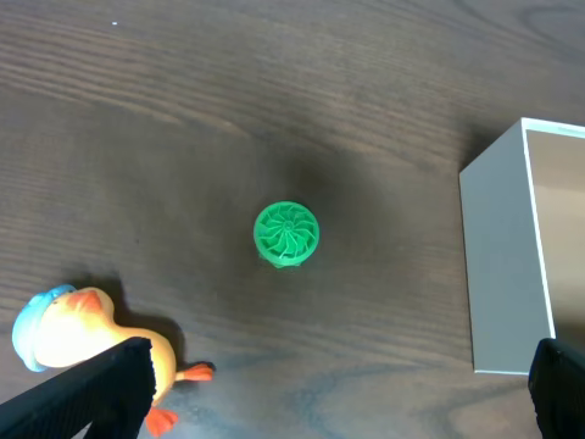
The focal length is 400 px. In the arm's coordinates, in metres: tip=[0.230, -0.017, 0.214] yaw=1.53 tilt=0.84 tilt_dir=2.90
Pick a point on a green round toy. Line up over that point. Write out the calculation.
Green round toy: at (287, 232)
Going straight down, the gripper lands at: (271, 365)
Gap right in the image ≈ 0.004 m
Gap up in the image ≈ 0.097 m
Image right, in the arm's axes = (cos(yaw), sin(yaw)) = (cos(1.53), sin(1.53)) = (0.041, 0.999)
Image up, in the arm's axes = (-sin(yaw), cos(yaw)) = (-0.999, 0.041)
Move = gap right × image right + gap up × image up = 0.004 × (0.041, 0.999) + 0.097 × (-0.999, 0.041) = (-0.097, 0.008) m
Goal = tip + move = (0.230, -0.017) + (-0.097, 0.008) = (0.133, -0.009) m
Length of the move = √((-0.097)² + 0.008²) = 0.097 m
Lined up already (within 0.02 m)? 0.097 ≥ 0.02, so no
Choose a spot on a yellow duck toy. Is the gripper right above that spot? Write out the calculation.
Yellow duck toy: at (63, 331)
Going straight down, the gripper lands at: (271, 365)
Gap right in the image ≈ -0.132 m
Gap up in the image ≈ 0.018 m
Image right, in the arm's axes = (cos(yaw), sin(yaw)) = (cos(1.53), sin(1.53)) = (0.041, 0.999)
Image up, in the arm's axes = (-sin(yaw), cos(yaw)) = (-0.999, 0.041)
Move = gap right × image right + gap up × image up = -0.132 × (0.041, 0.999) + 0.018 × (-0.999, 0.041) = (-0.023, -0.131) m
Goal = tip + move = (0.230, -0.017) + (-0.023, -0.131) = (0.207, -0.148) m
Length of the move = √((-0.023)² + (-0.131)²) = 0.133 m
Lined up (within 0.02 m)? 0.133 ≥ 0.02, so no
